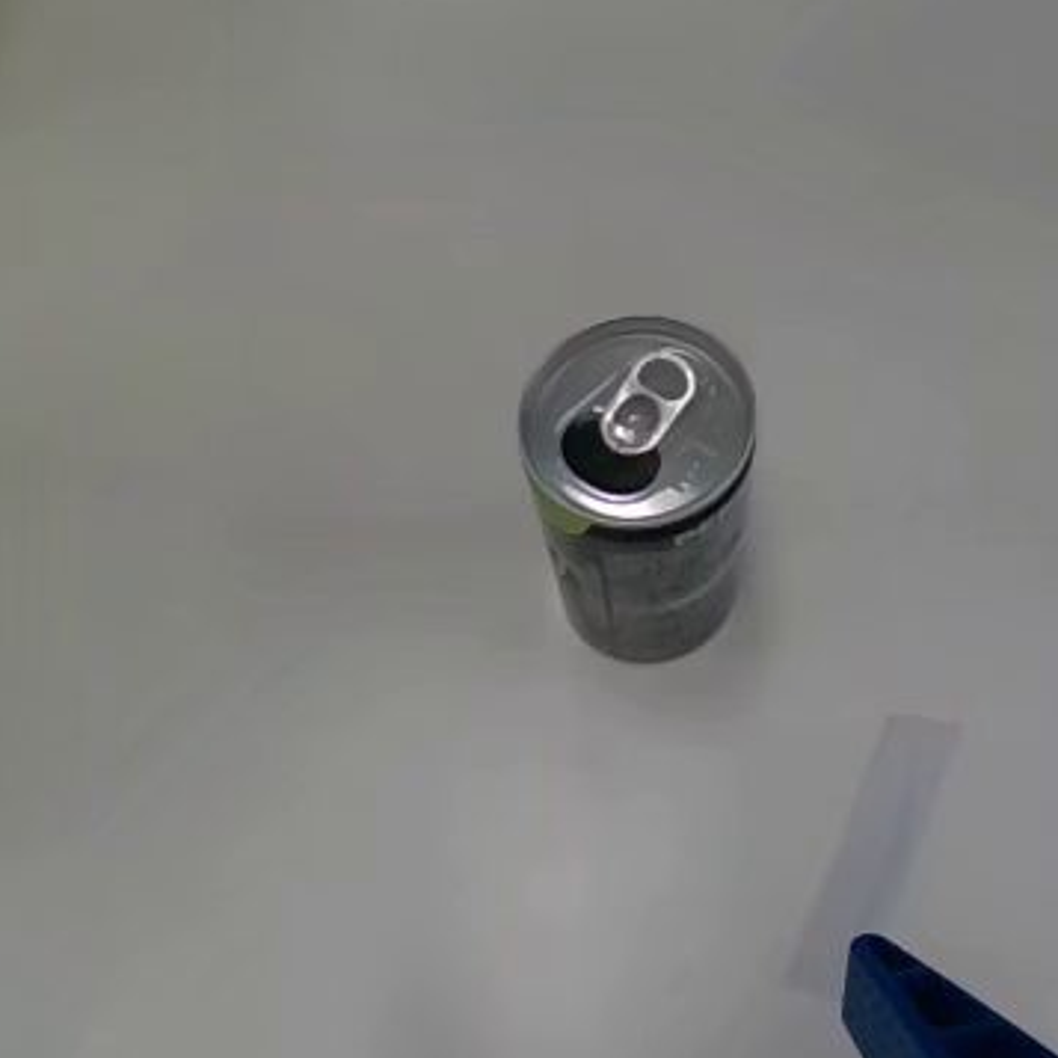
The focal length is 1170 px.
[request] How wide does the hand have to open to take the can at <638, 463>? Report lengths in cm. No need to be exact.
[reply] 5 centimeters
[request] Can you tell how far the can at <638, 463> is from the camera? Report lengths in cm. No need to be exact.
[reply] 25 centimeters
